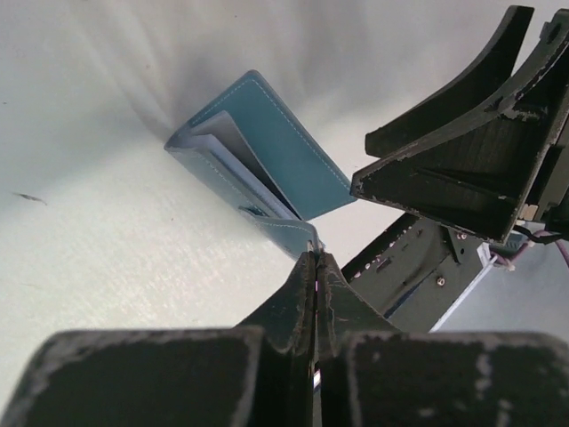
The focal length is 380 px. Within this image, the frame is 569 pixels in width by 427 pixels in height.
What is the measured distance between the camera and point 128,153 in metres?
0.23

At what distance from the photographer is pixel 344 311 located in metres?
0.09

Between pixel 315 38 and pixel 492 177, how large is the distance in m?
0.18

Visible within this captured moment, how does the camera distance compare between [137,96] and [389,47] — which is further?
[389,47]

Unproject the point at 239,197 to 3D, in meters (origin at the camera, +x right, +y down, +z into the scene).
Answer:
(-0.026, -0.009, 0.230)

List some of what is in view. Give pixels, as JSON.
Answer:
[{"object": "card holder", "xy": [280, 151]}]

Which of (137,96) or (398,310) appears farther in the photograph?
(398,310)

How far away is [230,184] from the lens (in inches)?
8.59

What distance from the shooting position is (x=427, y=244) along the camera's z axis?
0.37m

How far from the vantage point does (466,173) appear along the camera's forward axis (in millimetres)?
175

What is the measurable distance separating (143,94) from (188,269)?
0.11 metres

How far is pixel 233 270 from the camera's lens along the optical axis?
0.909 ft

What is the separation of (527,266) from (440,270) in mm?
192

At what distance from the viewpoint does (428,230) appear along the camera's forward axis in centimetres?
37.1

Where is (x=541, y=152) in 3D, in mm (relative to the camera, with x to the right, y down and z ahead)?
(109, -26, 152)

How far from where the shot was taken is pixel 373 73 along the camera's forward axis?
12.38 inches

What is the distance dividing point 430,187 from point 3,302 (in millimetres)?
230

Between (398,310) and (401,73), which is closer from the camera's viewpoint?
(401,73)
